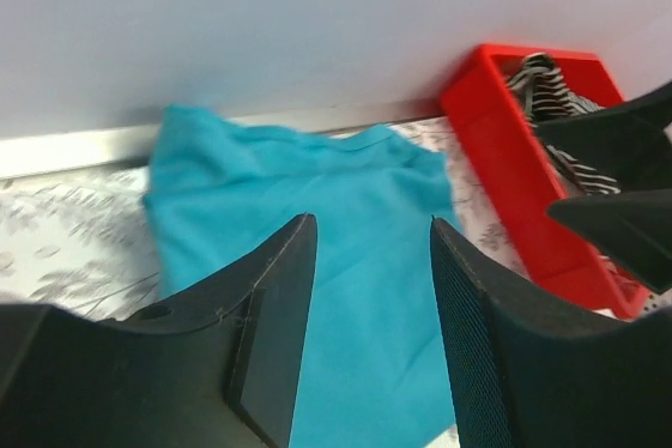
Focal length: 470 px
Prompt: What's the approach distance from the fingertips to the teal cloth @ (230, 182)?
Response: 79 mm

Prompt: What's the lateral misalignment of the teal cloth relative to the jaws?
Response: 79 mm left

